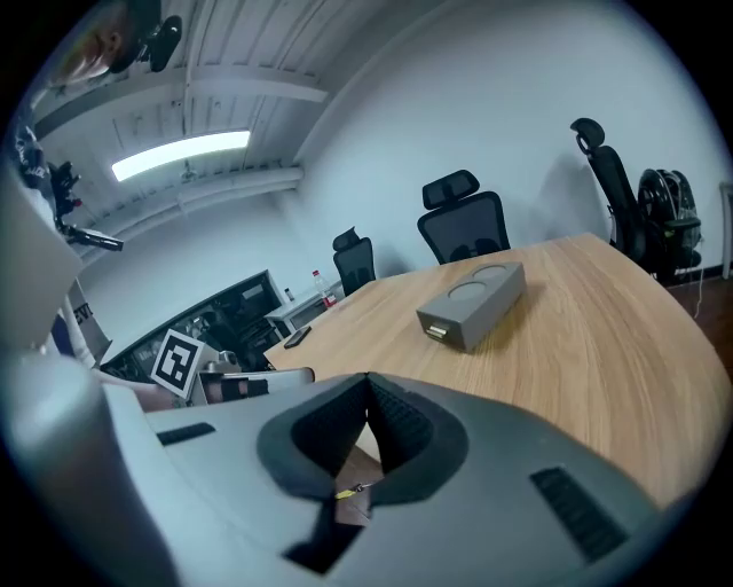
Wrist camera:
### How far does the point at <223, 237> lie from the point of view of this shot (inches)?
82.4 in

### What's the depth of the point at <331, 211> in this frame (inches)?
87.5 in

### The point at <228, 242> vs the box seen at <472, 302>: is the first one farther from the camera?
yes

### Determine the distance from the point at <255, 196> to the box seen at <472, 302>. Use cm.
330.6 cm

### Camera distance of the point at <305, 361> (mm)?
497 mm

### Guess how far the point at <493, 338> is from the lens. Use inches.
10.2 in

